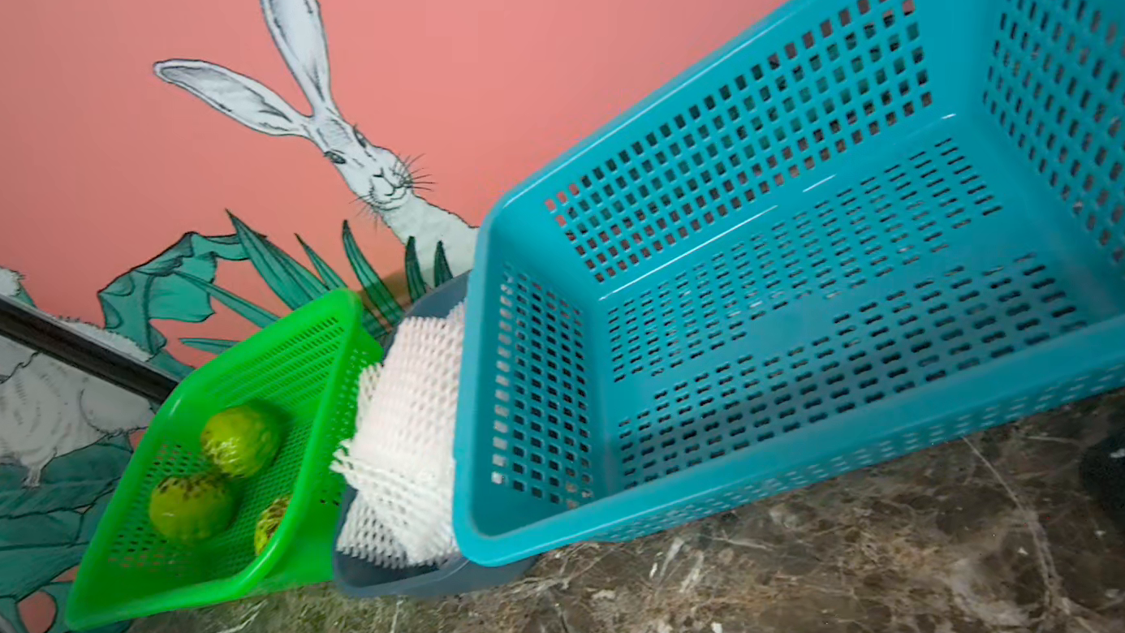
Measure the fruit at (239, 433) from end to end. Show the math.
Physical size ≈ 7.3 cm
Edges: (219, 413), (268, 463)
Apparent size = √((268 − 219)² + (463 − 413)²) = 70 px
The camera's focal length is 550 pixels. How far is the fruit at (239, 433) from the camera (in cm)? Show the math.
Distance from the camera = focal length × physical size ÷ apparent size = 550 × 7.3 ÷ 70 = 57.4 cm
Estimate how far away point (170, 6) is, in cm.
40.2
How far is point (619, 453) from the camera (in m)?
0.371
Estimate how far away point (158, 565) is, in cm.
58.4
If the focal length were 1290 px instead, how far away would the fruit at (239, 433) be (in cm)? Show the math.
Distance from the camera = focal length × physical size ÷ apparent size = 1290 × 7.3 ÷ 70 = 134.5 cm
